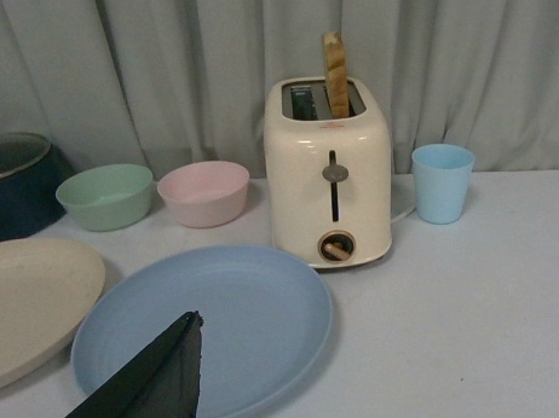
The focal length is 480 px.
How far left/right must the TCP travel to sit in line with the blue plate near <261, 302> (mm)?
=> 87 to the left
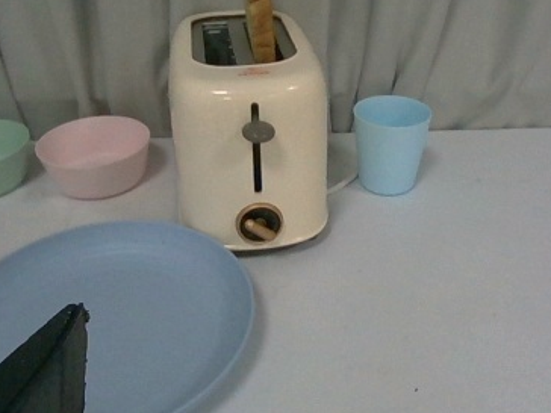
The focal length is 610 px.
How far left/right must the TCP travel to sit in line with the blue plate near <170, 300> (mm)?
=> 80 to the left
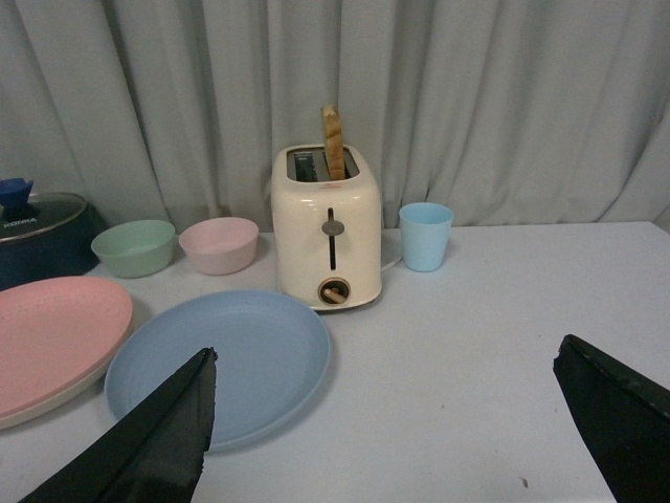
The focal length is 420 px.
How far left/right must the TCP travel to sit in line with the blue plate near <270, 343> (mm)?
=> 84 to the left
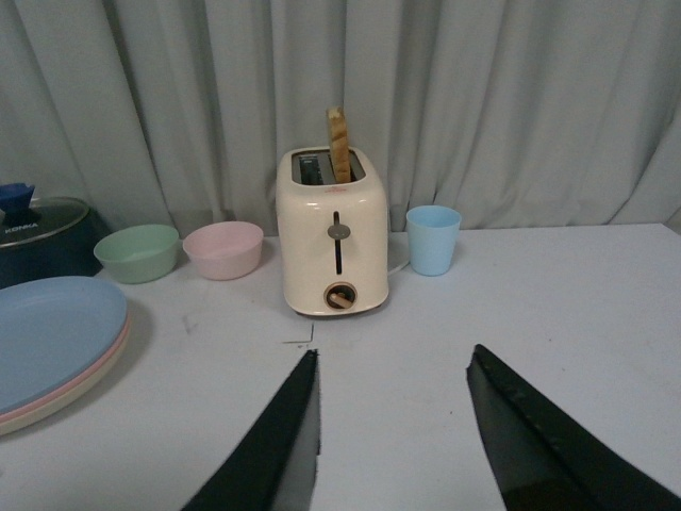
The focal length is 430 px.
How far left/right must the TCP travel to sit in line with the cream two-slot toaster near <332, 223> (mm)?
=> 19 to the left
